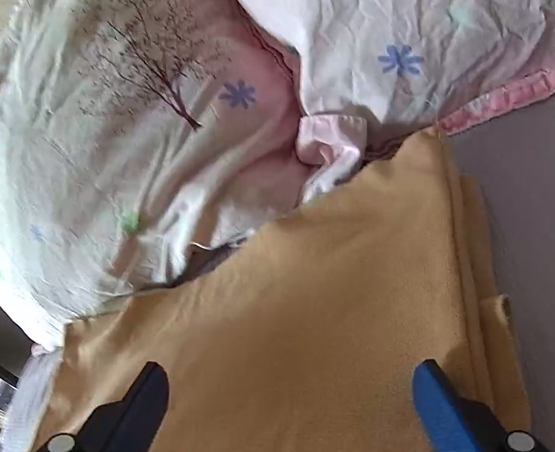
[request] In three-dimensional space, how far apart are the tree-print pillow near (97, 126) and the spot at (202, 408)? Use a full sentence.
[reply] The direct distance between the tree-print pillow near (97, 126) and the spot at (202, 408) works out to 22.2 centimeters.
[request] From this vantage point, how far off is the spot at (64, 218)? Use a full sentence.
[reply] From the lens, the spot at (64, 218) is about 30.5 centimeters away.
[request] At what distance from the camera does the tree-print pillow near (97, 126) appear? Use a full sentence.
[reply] The picture puts the tree-print pillow near (97, 126) at a depth of 26.8 centimeters.
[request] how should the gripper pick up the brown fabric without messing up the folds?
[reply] pinch the folded layers together and lift slowly
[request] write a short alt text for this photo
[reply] a gripper in front of a folded piece of fabric, with patterned pillows behind it.
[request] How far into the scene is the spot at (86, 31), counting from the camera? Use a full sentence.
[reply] The distance between the lens and the spot at (86, 31) is 23.7 centimeters.
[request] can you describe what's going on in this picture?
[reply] a folded tan cloth is lying on a grey surface, with white and pink pillows behind it. the pillows have printed flowers, and one shows a bare tree. two gripper fingertips poke in at the bottom of the view.
